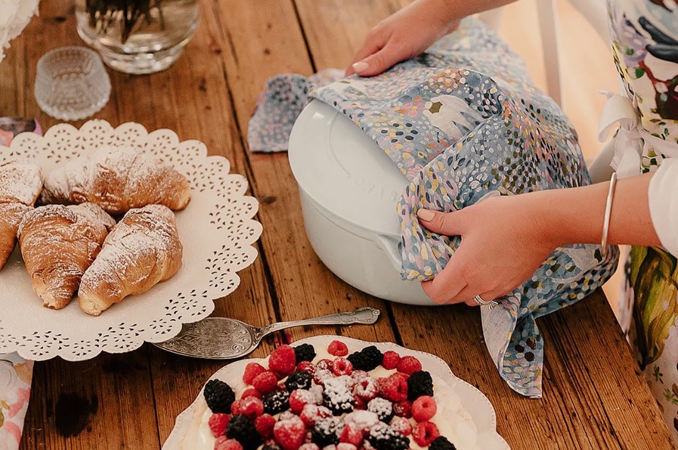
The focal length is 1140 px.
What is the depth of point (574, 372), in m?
1.02
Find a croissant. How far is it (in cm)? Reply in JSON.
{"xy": [117, 182], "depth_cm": 106.1}
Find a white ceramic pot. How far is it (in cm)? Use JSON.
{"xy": [351, 203], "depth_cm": 100.9}
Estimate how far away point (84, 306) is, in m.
0.97
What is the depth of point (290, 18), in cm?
140.8
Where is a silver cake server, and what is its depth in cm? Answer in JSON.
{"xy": [248, 335], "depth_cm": 102.6}
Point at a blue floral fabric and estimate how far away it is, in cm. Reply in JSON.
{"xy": [471, 162], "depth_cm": 100.4}
